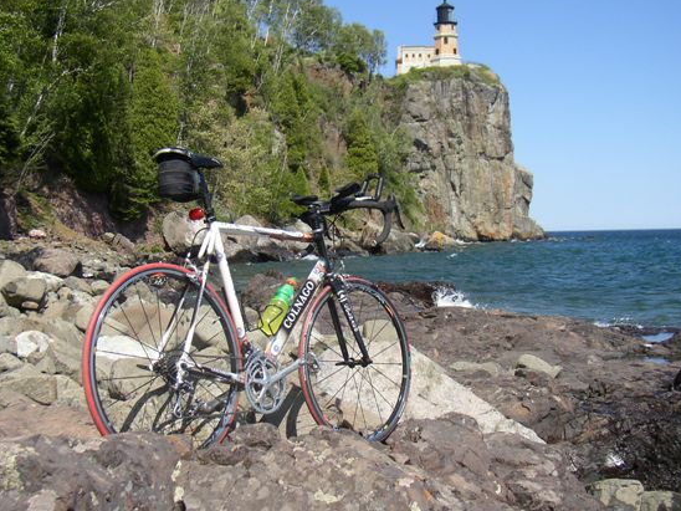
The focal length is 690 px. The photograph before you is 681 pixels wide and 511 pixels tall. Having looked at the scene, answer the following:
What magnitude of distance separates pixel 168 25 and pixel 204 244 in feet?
184

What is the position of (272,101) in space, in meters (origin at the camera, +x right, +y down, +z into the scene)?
(-6.36, -14.45, 65.02)

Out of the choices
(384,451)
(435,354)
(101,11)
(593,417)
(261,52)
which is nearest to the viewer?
(384,451)

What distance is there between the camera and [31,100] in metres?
31.0

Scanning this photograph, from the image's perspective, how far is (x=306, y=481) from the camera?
10.9 ft

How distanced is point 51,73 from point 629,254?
4881 centimetres

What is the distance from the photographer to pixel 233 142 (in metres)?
49.7

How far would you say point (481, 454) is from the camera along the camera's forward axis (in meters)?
4.58

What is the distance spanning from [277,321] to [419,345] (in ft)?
29.6

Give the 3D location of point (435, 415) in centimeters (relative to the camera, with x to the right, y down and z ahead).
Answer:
(75, 126, 547)

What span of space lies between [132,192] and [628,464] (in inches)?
1501

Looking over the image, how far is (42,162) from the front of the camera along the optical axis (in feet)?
115

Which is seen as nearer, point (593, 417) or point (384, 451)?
point (384, 451)

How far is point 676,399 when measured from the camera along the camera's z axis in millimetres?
8091

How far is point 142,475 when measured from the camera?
116 inches

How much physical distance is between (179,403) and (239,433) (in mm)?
413

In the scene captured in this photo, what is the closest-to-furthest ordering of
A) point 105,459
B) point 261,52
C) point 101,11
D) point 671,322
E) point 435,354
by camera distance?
point 105,459 → point 435,354 → point 671,322 → point 101,11 → point 261,52

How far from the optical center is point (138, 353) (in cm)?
397

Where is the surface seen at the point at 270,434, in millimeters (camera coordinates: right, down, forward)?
(-366, 933, 3623)

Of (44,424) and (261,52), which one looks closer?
(44,424)

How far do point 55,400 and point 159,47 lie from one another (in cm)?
5165

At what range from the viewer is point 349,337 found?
4909 mm

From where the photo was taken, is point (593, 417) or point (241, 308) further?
point (593, 417)
